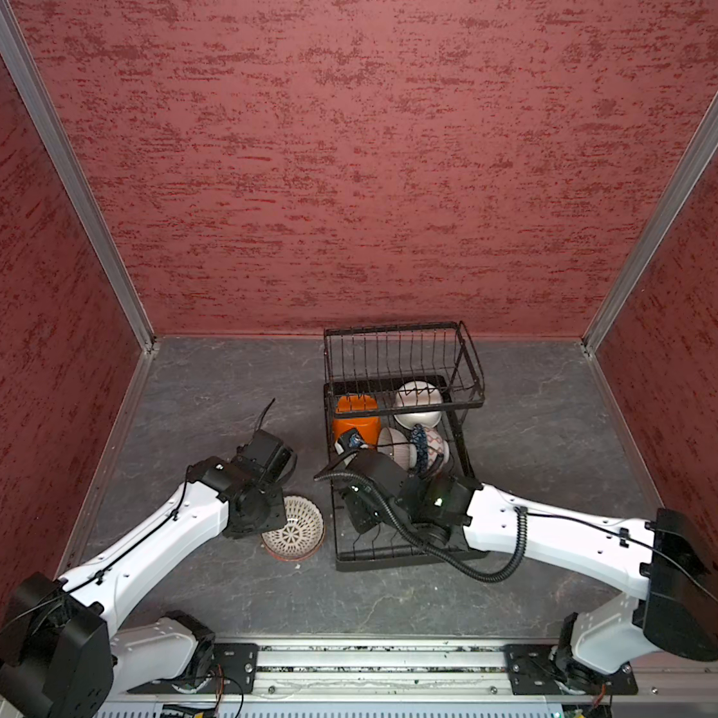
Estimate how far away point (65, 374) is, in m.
0.922
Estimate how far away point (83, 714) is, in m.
0.429
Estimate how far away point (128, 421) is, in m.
1.098
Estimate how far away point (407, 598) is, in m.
0.830
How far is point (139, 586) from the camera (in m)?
0.464
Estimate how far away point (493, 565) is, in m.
0.868
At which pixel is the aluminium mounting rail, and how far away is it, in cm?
(285, 670), 76.4 cm
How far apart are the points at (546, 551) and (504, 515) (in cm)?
5.4
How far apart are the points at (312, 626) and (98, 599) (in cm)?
46.2
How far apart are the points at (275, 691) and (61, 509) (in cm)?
53.5
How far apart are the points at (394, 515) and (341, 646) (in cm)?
36.0
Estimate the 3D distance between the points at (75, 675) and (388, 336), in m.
0.677
